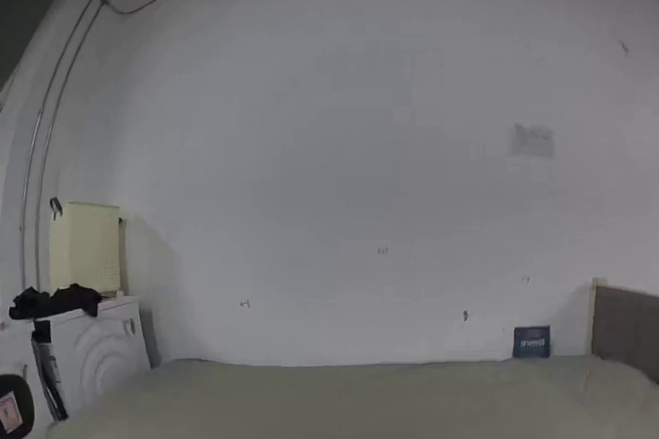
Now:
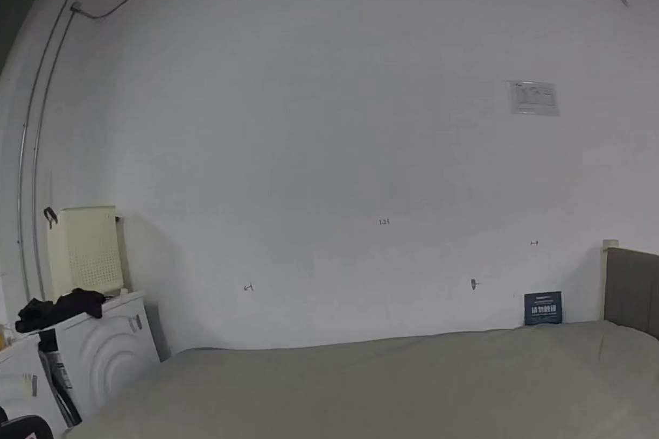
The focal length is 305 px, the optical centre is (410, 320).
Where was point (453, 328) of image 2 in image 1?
[442, 358]
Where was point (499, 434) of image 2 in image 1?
out of view
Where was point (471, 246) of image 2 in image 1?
[465, 279]
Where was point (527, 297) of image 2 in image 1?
[516, 331]
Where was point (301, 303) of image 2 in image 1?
[296, 323]
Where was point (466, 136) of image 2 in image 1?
[466, 173]
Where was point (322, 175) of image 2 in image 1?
[326, 200]
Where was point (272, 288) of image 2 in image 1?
[268, 306]
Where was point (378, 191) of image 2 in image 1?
[378, 219]
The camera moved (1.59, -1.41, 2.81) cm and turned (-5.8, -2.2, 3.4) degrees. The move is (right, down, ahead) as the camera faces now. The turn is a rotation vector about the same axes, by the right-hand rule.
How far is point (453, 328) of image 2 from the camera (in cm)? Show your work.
Same point in image 1: (442, 358)
Lens distortion: small
Corrected for the turn = (442, 358) rotated by (5.8, 2.2, -3.4) degrees = (455, 325)
Parallax in y = 325 - 328 = -3 px, too small to triangulate
Estimated depth ≈ 127.6 cm
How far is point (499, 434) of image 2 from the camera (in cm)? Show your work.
Same point in image 1: out of view, so can't triangulate
Estimated depth ≈ 58.0 cm
